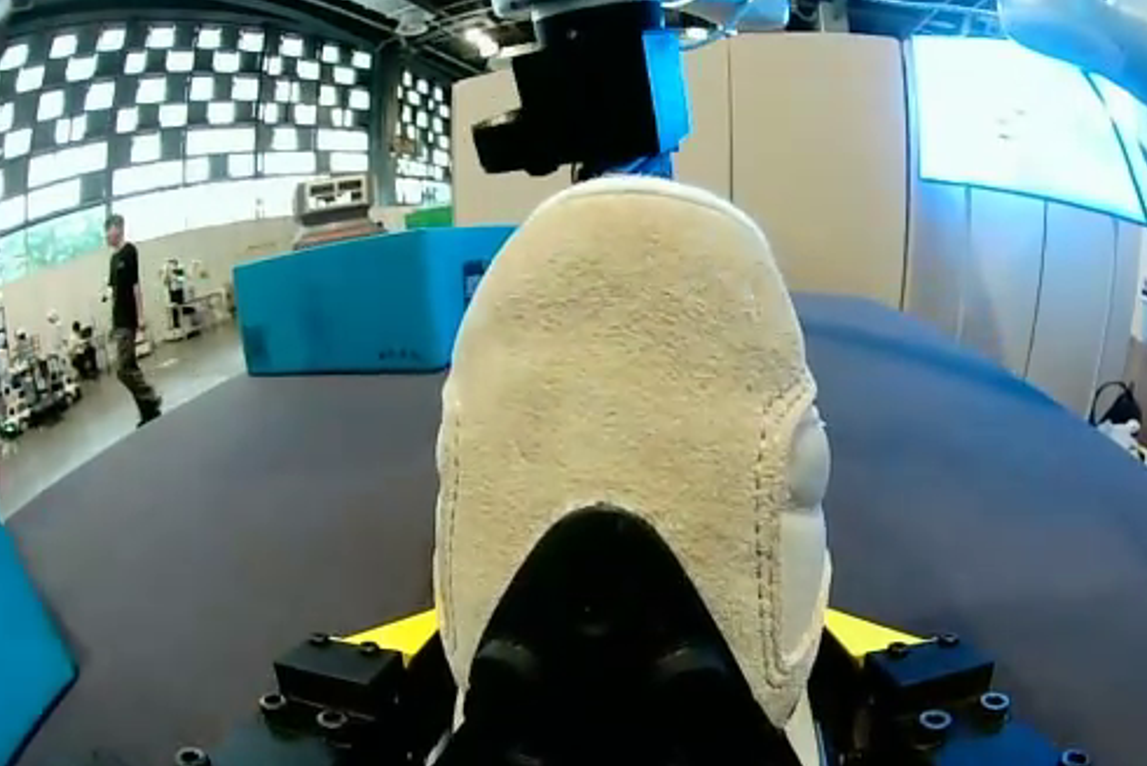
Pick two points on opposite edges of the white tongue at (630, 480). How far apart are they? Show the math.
Real size: about 7.2 cm
Endpoints: (441, 475), (823, 487)
Size in pixels = sqrt((823 - 441)^2 + (487 - 475)^2) = 382 px
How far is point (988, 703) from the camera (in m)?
0.062
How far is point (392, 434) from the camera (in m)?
0.316
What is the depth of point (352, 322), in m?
0.441
